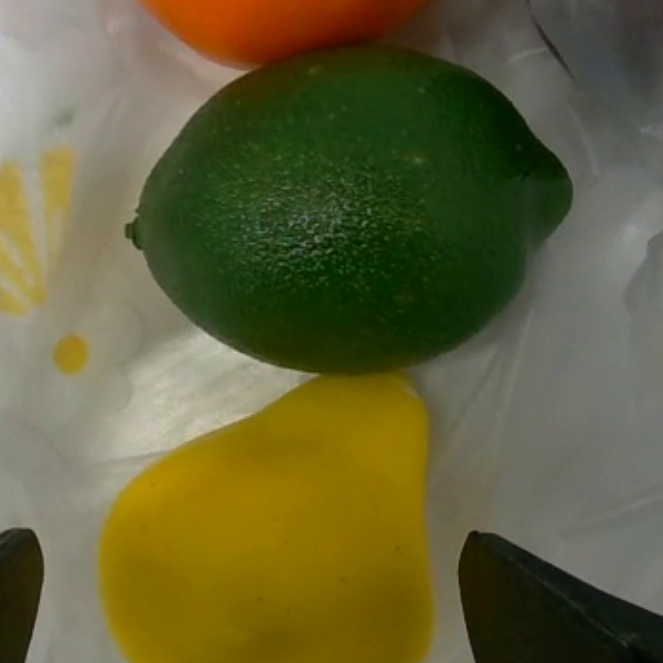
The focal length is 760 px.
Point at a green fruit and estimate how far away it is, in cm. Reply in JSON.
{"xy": [350, 211], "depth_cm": 13.6}
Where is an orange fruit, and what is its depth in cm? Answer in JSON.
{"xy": [251, 25], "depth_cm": 14.5}
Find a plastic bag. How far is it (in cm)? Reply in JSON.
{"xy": [650, 425], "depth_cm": 18.3}
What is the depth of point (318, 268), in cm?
14.0
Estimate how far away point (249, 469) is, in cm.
16.7
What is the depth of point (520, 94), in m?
0.18
